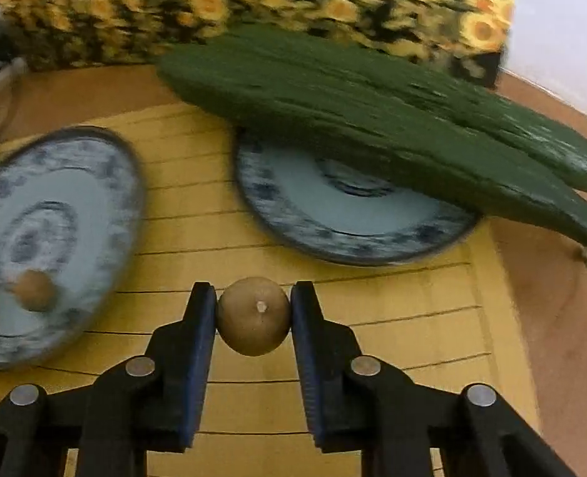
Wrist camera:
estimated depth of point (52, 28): 29.4 cm
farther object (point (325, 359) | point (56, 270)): point (56, 270)
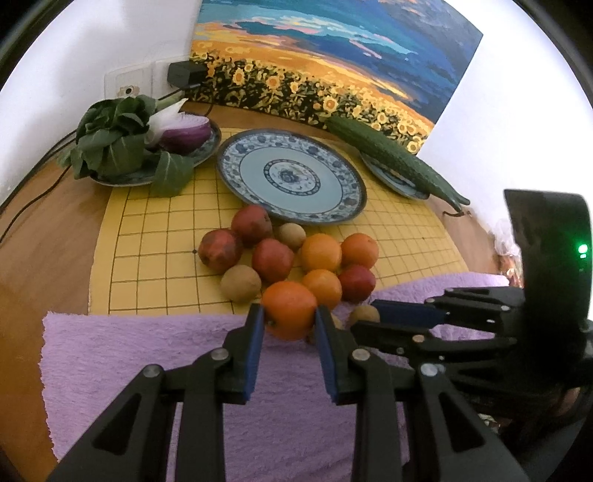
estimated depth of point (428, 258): 25.4 cm
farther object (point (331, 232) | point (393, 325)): point (331, 232)
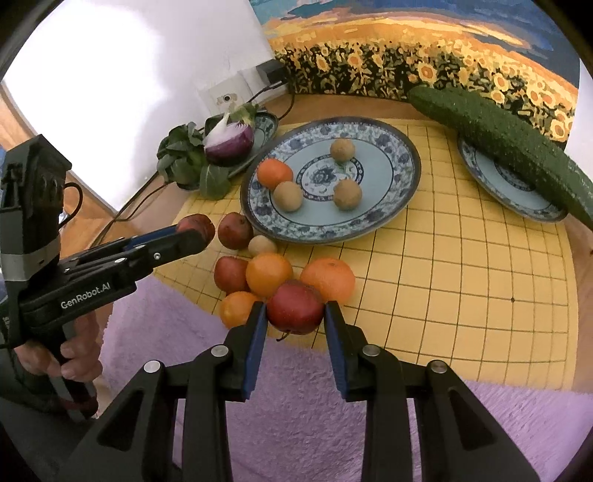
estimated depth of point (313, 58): 28.5 cm
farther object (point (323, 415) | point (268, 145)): point (268, 145)
